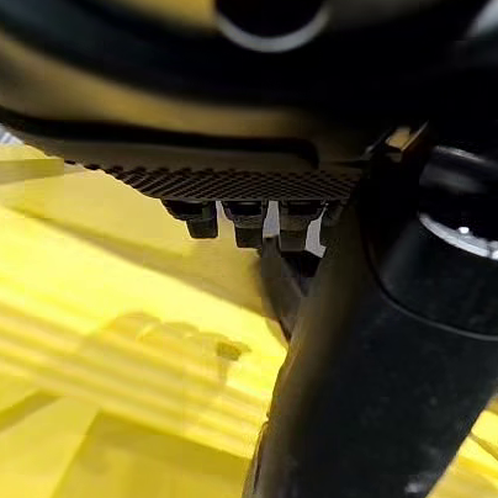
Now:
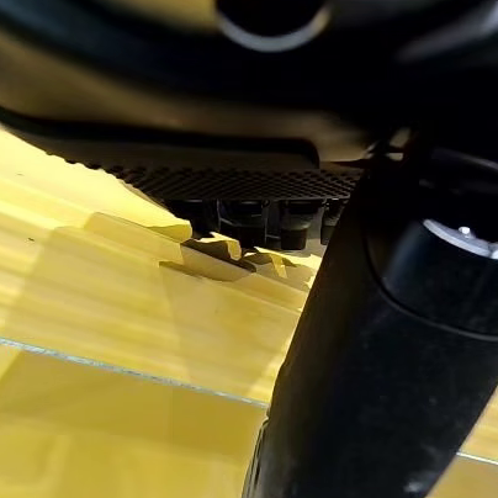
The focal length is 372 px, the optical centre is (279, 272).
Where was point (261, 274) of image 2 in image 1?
hidden
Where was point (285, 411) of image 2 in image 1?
on the gripper
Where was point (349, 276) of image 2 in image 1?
on the gripper
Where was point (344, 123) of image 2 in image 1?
on the gripper
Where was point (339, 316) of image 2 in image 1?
on the gripper
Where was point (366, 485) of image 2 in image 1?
on the gripper
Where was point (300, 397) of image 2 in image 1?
on the gripper
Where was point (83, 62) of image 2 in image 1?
on the gripper
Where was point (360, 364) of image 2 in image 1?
on the gripper
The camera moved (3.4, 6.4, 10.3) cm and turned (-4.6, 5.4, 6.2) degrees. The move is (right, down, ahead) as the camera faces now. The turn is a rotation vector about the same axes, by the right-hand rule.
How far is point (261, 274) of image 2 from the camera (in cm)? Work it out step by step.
Same point in image 1: hidden, so can't triangulate
Depth by eye: about 11.8 cm
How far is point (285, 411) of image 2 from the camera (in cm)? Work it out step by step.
Same point in image 1: it moves with the camera, so can't triangulate
Depth by eye: about 8.5 cm
